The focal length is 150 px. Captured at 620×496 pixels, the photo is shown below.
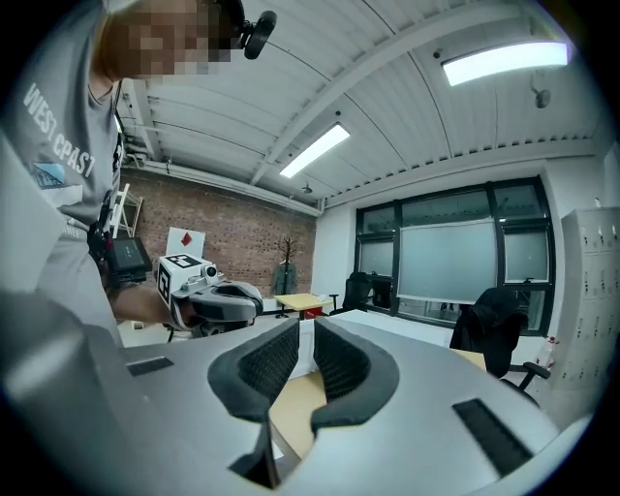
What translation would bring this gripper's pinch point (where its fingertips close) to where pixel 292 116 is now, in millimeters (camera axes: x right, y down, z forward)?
(-177, -1628, 1339)

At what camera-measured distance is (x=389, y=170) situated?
87.64 inches

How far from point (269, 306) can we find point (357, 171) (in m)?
3.343

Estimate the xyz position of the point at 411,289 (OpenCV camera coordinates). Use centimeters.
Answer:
(188.0, 79.1, 226.7)

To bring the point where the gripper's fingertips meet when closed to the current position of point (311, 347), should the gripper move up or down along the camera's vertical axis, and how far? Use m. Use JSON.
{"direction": "down", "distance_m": 0.381}

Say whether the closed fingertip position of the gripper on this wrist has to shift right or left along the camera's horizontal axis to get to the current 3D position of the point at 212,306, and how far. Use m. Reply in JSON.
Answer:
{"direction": "left", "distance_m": 0.117}

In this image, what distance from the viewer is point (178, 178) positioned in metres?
2.157

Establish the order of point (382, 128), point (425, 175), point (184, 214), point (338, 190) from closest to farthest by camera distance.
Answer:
point (382, 128) < point (425, 175) < point (184, 214) < point (338, 190)

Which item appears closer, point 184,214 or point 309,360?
point 309,360

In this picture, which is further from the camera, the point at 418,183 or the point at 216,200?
the point at 216,200

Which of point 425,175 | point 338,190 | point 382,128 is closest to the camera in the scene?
point 382,128

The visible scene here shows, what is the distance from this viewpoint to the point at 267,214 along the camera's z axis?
328.0cm

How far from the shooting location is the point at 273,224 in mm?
3367

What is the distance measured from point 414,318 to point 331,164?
308.6 centimetres

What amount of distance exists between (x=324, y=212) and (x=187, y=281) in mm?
3919

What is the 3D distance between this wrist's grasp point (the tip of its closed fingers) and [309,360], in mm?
625

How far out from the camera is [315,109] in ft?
3.807

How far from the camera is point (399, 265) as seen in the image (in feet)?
8.137

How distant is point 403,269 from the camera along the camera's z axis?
2.437 metres

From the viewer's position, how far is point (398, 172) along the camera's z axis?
2254 mm

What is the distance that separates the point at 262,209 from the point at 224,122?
193.5 cm

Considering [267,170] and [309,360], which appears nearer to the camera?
[309,360]

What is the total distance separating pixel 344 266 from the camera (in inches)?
124.87

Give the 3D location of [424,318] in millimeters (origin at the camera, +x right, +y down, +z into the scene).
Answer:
(2040, 1264, 1985)

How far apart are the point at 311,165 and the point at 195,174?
2090mm

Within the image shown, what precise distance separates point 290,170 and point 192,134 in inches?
65.32

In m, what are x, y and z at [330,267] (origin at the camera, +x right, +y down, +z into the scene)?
(0.570, 0.541, 3.480)
